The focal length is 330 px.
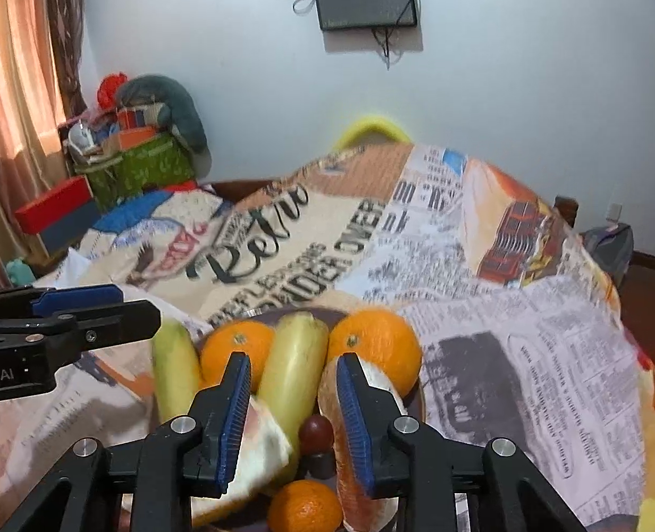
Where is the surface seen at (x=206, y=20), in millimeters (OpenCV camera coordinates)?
(-551, -1233, 1211)

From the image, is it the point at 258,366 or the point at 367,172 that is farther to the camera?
the point at 367,172

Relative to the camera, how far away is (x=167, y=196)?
101.9 cm

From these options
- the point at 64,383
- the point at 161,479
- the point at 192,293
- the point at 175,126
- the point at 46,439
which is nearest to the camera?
the point at 161,479

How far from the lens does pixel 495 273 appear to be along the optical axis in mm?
341

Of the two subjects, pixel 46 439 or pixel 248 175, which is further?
pixel 248 175

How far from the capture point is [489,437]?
0.182 m

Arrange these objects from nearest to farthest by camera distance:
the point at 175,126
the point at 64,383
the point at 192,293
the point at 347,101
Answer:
the point at 64,383 → the point at 192,293 → the point at 347,101 → the point at 175,126

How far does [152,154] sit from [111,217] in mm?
666

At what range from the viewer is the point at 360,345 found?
0.195m

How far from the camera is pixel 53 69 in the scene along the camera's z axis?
1144 millimetres

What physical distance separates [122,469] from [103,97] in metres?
2.207

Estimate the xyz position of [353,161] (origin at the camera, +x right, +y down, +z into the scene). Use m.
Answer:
(0.052, -0.195, 0.596)

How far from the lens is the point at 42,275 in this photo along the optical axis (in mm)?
805

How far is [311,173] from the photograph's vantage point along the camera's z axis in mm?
605

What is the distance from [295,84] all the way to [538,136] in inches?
43.67

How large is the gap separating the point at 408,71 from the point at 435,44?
17.8 centimetres

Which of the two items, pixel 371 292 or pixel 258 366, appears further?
pixel 371 292

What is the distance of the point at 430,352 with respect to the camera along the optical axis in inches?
9.73

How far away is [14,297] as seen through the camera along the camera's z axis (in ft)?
0.390

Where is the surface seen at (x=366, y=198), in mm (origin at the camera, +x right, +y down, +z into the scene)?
(64, -108, 521)

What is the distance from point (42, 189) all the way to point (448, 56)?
80.98 inches

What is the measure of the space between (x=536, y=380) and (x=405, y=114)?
1.320 meters
